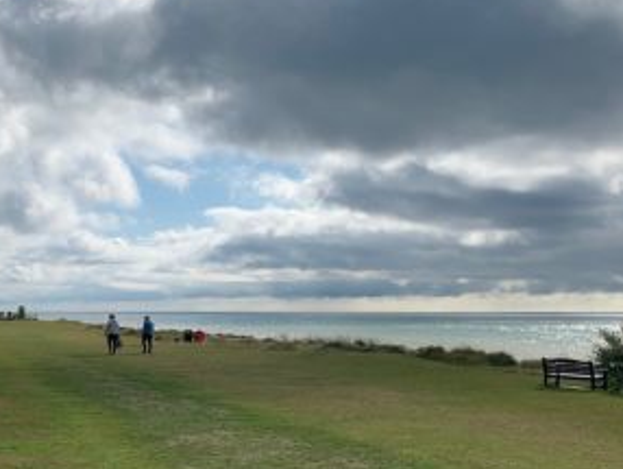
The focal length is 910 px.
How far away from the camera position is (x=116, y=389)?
82.9 ft

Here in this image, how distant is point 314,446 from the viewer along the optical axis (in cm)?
1541

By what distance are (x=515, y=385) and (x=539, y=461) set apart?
1721 centimetres

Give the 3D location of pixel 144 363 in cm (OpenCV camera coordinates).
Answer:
(-696, 537, 3735)

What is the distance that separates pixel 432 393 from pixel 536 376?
1215cm

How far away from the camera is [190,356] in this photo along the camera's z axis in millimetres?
43844

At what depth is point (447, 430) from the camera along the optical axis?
1766 cm

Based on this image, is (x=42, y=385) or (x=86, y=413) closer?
(x=86, y=413)

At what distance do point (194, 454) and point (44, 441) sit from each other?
2931 mm

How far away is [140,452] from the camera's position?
47.1 feet

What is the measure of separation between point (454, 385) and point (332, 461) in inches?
662

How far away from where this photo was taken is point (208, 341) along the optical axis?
65070mm

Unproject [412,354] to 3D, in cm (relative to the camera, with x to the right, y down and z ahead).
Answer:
(608, 734, 5581)

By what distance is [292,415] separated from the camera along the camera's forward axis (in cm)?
2000

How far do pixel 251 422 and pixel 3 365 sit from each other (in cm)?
1941

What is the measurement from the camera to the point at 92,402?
71.5 ft

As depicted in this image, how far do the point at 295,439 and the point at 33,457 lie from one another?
15.8ft

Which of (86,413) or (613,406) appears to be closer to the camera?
(86,413)

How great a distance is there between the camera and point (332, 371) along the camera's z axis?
35954 millimetres

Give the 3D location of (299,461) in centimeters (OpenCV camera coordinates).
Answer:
(-18, 349, 1382)
